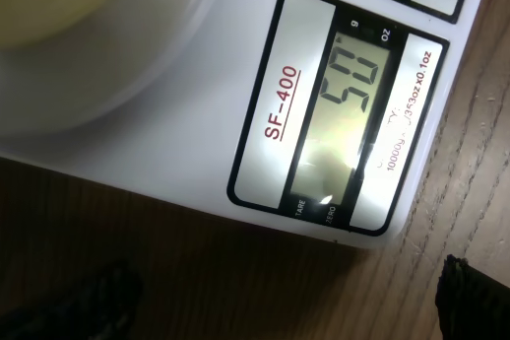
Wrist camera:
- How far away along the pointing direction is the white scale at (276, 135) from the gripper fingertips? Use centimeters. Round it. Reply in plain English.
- Counting only the direction the gripper points, the white scale at (276, 135) is ahead of the jaw tips by 2 centimeters.
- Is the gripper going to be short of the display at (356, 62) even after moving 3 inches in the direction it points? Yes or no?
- no
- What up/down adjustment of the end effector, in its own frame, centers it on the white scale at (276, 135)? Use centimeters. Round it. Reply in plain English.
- For the arm to point straight at the white scale at (276, 135), its up/down shift in the tool frame is 4 centimeters up.
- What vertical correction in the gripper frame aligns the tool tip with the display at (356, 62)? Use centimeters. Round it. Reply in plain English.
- In the gripper's own frame, the vertical correction needed to align with the display at (356, 62) is 6 centimeters up.
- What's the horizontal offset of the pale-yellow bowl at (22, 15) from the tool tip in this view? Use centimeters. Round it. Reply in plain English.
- The lateral move that lines the hand up with the pale-yellow bowl at (22, 15) is 6 centimeters left.
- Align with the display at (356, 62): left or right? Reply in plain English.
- Relative to the gripper, the display at (356, 62) is on the right.
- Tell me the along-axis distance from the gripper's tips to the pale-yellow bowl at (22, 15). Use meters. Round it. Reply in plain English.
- Only counting the approach direction, the pale-yellow bowl at (22, 15) is forward of the fingertip plane by 0.01 meters.
